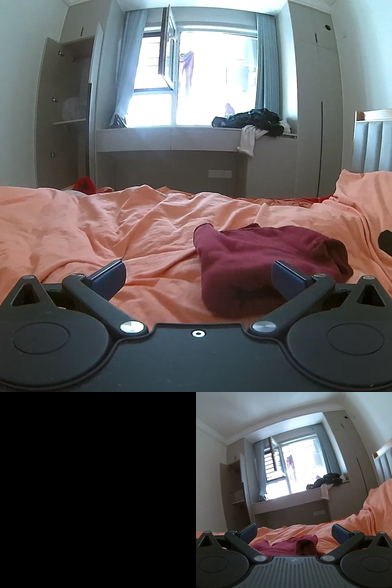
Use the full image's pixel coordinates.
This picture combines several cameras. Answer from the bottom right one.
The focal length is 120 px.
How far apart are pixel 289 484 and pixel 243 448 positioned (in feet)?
4.457

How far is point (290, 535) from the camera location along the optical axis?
0.644 metres

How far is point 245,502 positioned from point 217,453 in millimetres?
1346

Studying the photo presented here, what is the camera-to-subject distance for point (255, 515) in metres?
2.091

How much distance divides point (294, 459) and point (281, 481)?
2.320 feet

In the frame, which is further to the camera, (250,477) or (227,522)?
(250,477)

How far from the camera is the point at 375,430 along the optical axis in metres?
1.301

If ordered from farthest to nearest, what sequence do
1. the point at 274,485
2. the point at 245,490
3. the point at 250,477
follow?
the point at 274,485 → the point at 250,477 → the point at 245,490

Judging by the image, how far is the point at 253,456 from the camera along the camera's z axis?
2.683 meters

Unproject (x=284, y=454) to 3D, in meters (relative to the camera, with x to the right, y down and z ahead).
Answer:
(-0.258, -0.946, 3.011)

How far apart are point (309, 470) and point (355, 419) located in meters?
1.654

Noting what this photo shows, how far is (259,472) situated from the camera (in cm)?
260.4

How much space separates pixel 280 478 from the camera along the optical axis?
9.100ft

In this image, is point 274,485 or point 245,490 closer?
point 245,490

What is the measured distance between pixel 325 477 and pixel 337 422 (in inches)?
48.46

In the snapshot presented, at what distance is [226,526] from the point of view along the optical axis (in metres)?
1.918

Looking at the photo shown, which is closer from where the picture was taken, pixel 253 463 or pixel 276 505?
pixel 276 505

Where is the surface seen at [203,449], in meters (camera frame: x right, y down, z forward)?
(-1.749, -0.813, 1.674)

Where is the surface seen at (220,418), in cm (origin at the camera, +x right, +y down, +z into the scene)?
(-149.5, -150.5, 170.9)

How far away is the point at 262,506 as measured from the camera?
6.831 feet

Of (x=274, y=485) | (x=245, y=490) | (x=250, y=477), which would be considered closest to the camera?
(x=245, y=490)

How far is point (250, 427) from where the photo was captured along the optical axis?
2.340m

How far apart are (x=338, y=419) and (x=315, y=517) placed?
216.4 cm
